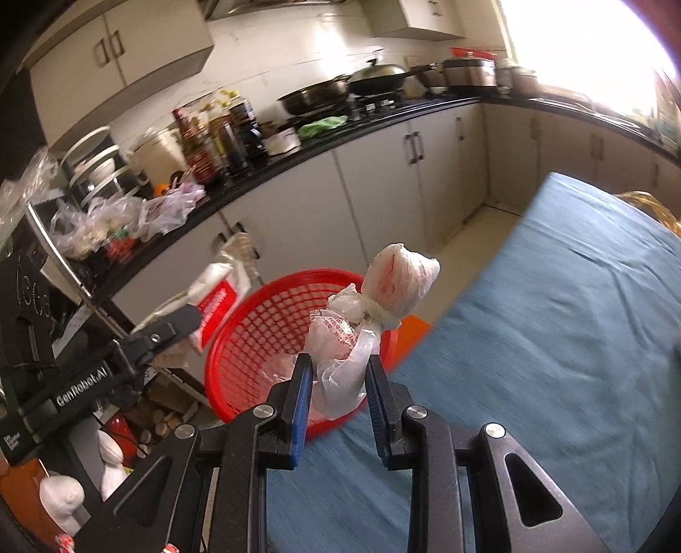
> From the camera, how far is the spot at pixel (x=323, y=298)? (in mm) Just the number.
336
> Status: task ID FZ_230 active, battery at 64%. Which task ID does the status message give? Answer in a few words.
FZ_230
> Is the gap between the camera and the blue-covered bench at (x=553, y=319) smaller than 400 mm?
yes
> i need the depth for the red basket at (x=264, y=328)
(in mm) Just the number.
340
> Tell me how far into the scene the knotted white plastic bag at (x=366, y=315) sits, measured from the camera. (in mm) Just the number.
126
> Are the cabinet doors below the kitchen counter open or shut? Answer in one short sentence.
The cabinet doors below the counter are shut.
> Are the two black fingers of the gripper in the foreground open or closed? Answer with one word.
Open
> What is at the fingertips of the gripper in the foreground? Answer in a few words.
A tied white plastic bag
